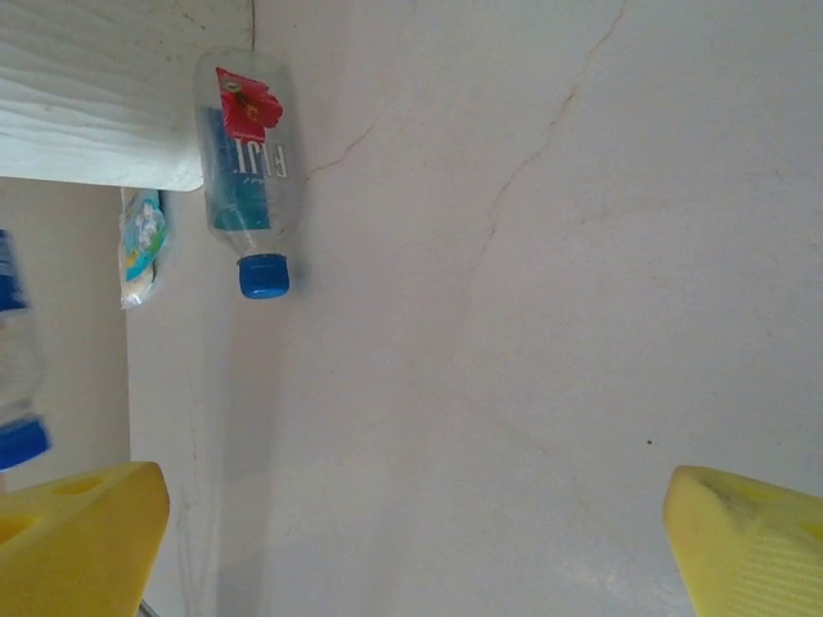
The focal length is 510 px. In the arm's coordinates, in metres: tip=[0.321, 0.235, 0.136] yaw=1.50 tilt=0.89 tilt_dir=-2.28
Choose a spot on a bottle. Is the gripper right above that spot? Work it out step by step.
Bottle: at (244, 103)
Where the gripper would land: (655, 407)
Gap right in the image ~ -0.235 m
Gap up in the image ~ 0.168 m
Image right, in the arm's axes = (cos(yaw), sin(yaw)) = (cos(1.50), sin(1.50)) = (0.071, 0.997)
Image up, in the arm's axes = (-sin(yaw), cos(yaw)) = (-0.997, 0.071)
Move = gap right * image right + gap up * image up = -0.235 * (0.071, 0.997) + 0.168 * (-0.997, 0.071) = (-0.184, -0.222) m
New position = tip + move = (0.321, 0.235) + (-0.184, -0.222) = (0.137, 0.013) m
Distance to move = sqrt((-0.184)**2 + (-0.222)**2) = 0.288 m
Lined up (within 0.02 m)? 0.288 >= 0.02, so no
